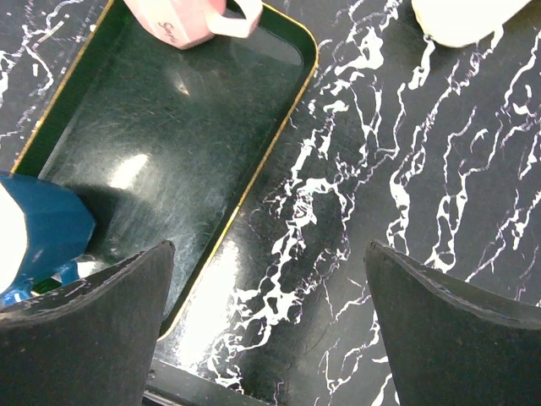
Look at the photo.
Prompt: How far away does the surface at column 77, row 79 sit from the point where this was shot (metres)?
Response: 0.285 m

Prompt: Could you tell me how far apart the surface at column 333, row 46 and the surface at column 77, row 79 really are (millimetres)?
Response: 235 mm

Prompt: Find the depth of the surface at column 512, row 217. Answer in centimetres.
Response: 32.6 cm

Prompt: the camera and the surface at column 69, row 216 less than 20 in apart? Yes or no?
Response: Yes

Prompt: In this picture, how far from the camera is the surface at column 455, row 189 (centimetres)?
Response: 32.2 cm

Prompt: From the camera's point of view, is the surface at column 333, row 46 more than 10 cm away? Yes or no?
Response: Yes

